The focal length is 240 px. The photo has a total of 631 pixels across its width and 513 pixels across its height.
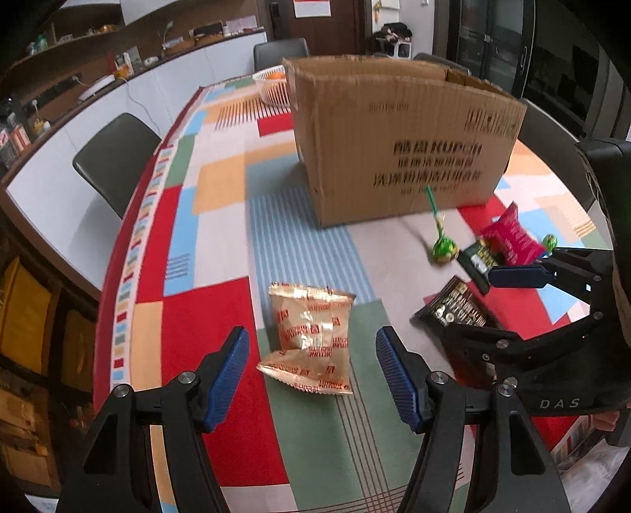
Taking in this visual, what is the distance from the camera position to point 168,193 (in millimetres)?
316

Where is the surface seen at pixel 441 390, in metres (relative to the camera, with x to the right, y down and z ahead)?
(0.044, 0.042, 0.066)

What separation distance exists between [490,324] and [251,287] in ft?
0.71

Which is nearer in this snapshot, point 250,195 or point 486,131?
point 486,131

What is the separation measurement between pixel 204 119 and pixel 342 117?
52.7cm

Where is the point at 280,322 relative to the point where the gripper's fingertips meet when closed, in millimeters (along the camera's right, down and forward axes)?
(-22, 2, 32)

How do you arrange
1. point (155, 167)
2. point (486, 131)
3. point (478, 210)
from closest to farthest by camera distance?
point (486, 131) → point (478, 210) → point (155, 167)

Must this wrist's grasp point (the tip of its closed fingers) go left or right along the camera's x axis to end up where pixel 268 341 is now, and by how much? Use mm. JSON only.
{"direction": "left", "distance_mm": 36}

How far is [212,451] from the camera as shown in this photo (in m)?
0.14

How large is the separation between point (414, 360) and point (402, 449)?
11.1cm

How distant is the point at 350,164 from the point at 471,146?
0.12 meters

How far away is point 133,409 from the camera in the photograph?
5.5 cm

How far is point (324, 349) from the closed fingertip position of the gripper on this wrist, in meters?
0.02

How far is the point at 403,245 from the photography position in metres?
0.23

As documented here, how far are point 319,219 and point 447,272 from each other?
137mm

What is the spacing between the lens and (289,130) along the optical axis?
38.7 cm

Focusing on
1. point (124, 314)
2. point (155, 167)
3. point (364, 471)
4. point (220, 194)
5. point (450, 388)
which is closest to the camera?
point (450, 388)

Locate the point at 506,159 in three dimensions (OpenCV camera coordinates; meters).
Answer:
(0.218, -0.123, 0.186)

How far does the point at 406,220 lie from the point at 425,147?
9.0 cm

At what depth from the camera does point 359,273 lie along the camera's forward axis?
8.58 inches

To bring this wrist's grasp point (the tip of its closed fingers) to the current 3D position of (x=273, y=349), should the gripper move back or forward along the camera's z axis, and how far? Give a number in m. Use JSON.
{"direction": "forward", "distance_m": 0.056}

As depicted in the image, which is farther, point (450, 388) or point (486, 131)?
point (486, 131)

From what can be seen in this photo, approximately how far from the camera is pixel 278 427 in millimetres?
151

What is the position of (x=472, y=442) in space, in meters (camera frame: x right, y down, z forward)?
(0.128, 0.139, 0.124)

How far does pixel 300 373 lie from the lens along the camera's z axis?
0.472 feet

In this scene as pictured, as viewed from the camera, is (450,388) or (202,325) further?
(202,325)

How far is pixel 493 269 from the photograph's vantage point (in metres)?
0.16
